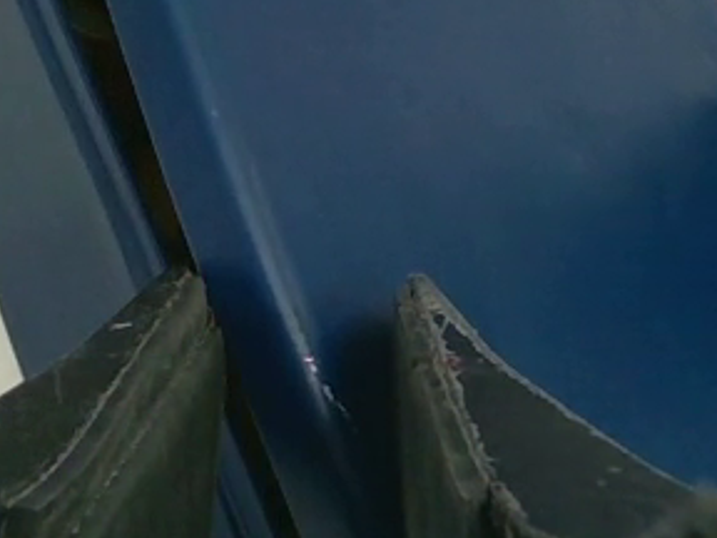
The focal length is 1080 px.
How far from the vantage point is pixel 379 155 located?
6.30 inches

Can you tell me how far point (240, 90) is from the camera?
0.148 meters

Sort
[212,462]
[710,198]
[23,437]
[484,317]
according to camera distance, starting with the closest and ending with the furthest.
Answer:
[23,437] → [212,462] → [484,317] → [710,198]

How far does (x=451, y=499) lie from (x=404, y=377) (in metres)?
0.042

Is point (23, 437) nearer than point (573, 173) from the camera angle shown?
Yes

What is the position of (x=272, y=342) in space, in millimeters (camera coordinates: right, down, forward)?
(-11, 9, 140)

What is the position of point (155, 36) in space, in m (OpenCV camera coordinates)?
(-0.029, -0.033, 0.149)

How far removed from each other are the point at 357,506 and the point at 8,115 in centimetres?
10.1

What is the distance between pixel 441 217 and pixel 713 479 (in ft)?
0.216

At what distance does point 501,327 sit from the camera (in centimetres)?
16.6

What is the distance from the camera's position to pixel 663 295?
195 mm

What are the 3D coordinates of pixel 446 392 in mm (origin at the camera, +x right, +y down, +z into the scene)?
(8, 11, 99)

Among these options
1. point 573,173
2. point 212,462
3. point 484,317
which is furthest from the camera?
point 573,173

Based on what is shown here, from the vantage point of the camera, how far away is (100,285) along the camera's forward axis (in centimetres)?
17.7

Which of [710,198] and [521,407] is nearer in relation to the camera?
[521,407]

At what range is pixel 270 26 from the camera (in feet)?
0.510

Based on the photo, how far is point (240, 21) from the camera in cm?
15.3

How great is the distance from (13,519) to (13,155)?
135 millimetres

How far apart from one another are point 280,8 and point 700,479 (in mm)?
102

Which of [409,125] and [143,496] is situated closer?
[143,496]

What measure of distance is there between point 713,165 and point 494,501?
0.169m

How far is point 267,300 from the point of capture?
0.141 metres

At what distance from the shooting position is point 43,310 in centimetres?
19.6
